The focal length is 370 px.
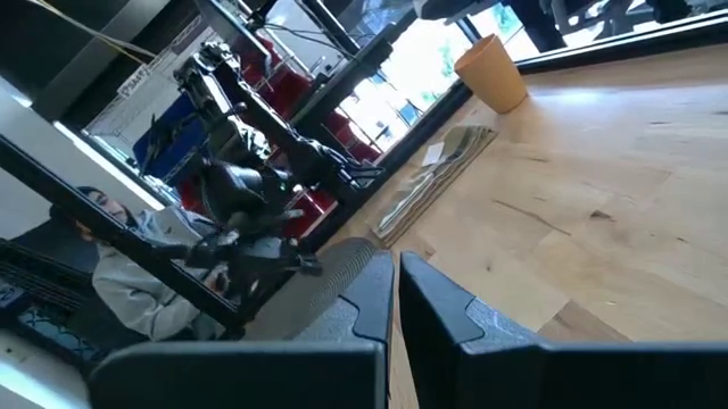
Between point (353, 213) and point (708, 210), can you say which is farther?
point (353, 213)

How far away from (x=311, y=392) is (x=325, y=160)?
702 millimetres

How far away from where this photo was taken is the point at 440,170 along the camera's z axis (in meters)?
0.581

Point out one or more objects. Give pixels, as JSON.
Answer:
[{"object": "person", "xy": [135, 267]}]

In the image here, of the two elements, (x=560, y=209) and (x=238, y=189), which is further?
(x=238, y=189)

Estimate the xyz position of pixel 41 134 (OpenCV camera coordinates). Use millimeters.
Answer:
(-2657, -577, 3011)

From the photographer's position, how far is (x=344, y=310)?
0.068 m

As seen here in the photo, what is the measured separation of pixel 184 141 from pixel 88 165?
57.17 inches

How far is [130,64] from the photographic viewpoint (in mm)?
3193

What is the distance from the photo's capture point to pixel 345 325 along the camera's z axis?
0.062m

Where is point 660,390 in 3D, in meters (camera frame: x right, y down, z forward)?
(0.029, 0.018, 0.035)

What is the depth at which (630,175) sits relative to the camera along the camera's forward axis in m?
0.305

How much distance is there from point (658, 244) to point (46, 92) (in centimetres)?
419.6

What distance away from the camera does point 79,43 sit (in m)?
3.085

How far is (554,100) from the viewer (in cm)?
48.7

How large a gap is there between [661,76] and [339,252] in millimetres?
502

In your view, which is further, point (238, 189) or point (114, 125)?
point (114, 125)

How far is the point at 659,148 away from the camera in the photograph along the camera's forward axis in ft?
0.994
